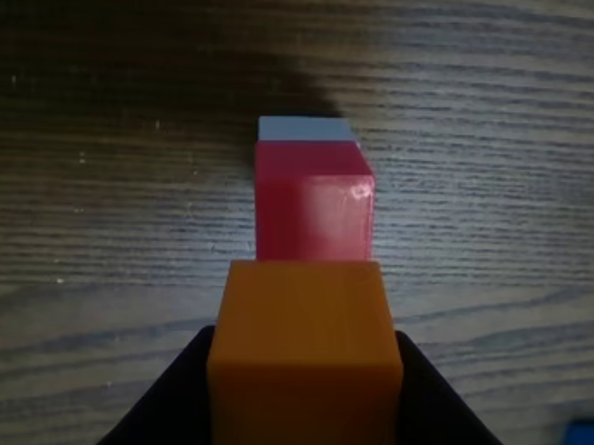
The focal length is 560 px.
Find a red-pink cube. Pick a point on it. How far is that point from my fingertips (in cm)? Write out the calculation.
Where the fingertips would meet: at (297, 363), depth ≈ 9.6 cm
Red-pink cube: at (316, 203), depth ≈ 11.9 cm
Forward = object depth - fingertip depth = 11.9 - 9.6 = 2.3 cm
Right of the fingertips ≈ 0.4 cm
Down from the fingertips ≈ -2.6 cm
Distance = √(forward² + right² + down²) = √(2.3² + 0.4² + (-2.6)²) = 3.5 cm
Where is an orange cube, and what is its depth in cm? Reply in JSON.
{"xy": [307, 345], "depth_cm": 7.9}
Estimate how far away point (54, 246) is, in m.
0.173
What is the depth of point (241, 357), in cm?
7.7
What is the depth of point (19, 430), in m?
0.192
